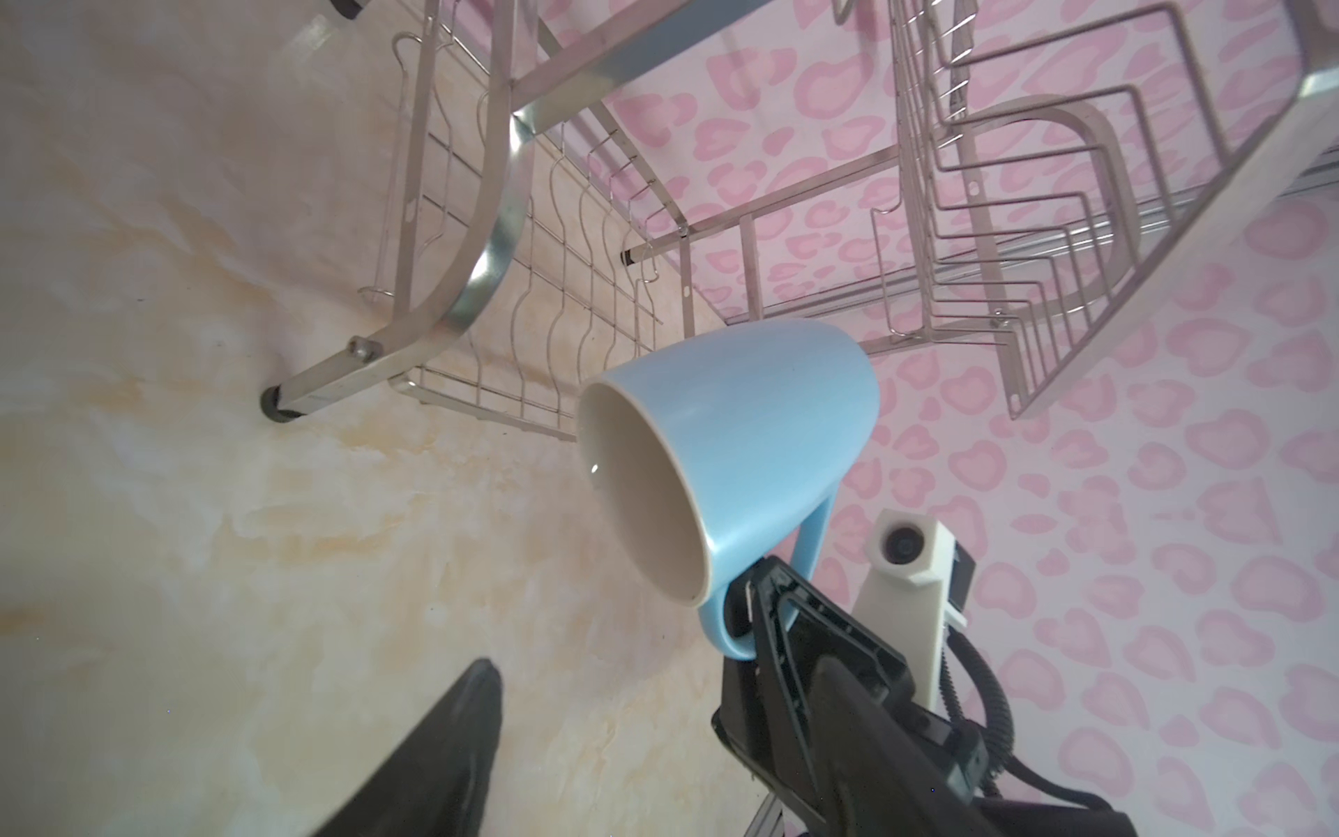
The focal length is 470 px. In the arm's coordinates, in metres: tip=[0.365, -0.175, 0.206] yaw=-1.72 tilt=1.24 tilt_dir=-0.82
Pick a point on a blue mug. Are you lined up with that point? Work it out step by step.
Blue mug: pixel (722, 431)
Where the gripper would land if lowered vertically: (198, 655)
Offset right in the picture ≈ 0.031 m
Offset up in the picture ≈ 0.059 m
Picture right, in the arm's axes = (cos(yaw), sin(yaw)) = (cos(-1.72), sin(-1.72)) = (-0.149, -0.989)
Picture up, in the arm's axes = (-sin(yaw), cos(yaw)) = (0.989, -0.149)
Move = offset right · picture right + offset up · picture up = 0.031 · (-0.149, -0.989) + 0.059 · (0.989, -0.149) = (0.054, -0.039) m
Target = tip + move = (0.365, -0.175) + (0.054, -0.039) = (0.419, -0.214) m
Distance to move = √(0.054² + (-0.039)²) = 0.067 m
Lined up (within 0.02 m)? 0.067 ≥ 0.02, so no
